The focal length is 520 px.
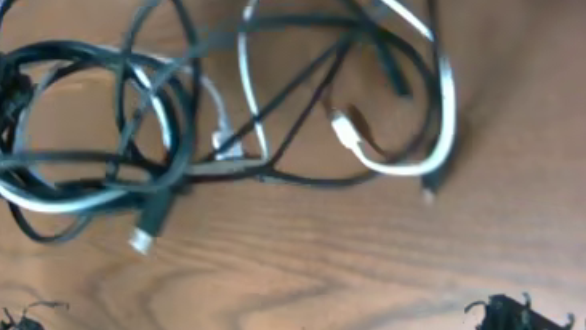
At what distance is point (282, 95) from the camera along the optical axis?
1.230ft

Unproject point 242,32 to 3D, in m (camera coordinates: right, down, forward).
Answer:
(-0.041, -0.105, 0.410)

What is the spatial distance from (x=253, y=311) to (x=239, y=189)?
0.09 meters

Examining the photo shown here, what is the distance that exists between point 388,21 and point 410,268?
5.88 inches

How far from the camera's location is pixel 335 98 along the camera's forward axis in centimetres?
34.4

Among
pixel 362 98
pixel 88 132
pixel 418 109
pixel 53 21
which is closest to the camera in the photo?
pixel 418 109

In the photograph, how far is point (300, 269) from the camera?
1.136ft

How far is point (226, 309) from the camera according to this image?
386 mm

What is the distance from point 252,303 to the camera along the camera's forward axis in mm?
370

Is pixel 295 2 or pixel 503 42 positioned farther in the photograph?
pixel 295 2

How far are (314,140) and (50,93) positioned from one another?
1.399 ft

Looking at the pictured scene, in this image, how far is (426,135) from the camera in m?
0.30

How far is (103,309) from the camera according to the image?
49.1cm

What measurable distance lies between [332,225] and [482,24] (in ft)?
0.48

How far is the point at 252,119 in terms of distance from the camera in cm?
39.0

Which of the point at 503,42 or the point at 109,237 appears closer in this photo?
the point at 503,42

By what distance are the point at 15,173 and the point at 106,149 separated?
0.33 metres

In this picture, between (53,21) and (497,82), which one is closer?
(497,82)

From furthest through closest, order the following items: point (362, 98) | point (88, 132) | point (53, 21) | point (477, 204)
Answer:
point (53, 21) > point (88, 132) > point (362, 98) > point (477, 204)

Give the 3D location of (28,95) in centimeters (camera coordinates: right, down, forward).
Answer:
(-11.4, -3.0, 21.4)

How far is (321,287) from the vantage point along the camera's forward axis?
0.33 meters

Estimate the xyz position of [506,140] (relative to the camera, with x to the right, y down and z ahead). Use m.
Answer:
(0.108, -0.013, 0.272)

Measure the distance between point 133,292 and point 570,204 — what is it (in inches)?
14.20
